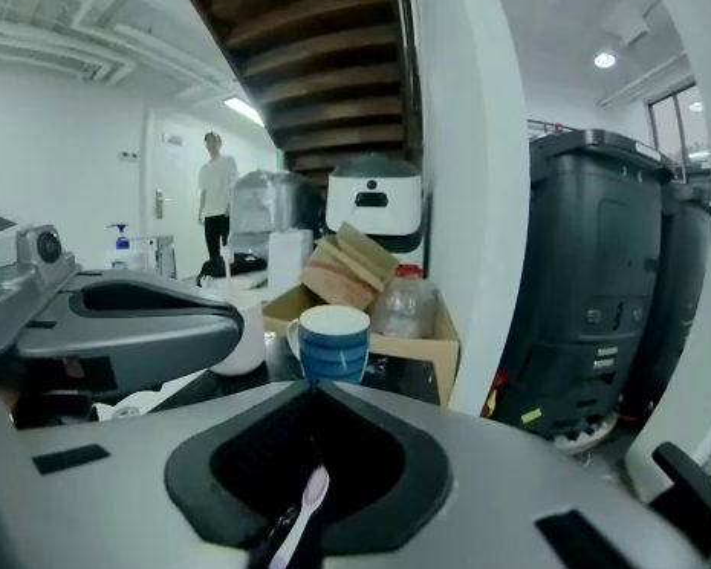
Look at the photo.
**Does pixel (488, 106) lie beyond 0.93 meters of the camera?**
No.

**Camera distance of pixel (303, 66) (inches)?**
47.6 inches.

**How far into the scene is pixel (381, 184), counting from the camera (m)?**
1.068 meters.

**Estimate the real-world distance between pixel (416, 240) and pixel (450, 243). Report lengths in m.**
0.372 meters.

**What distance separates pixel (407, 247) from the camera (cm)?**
114.0 centimeters.

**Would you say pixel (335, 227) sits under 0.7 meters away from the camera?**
No.

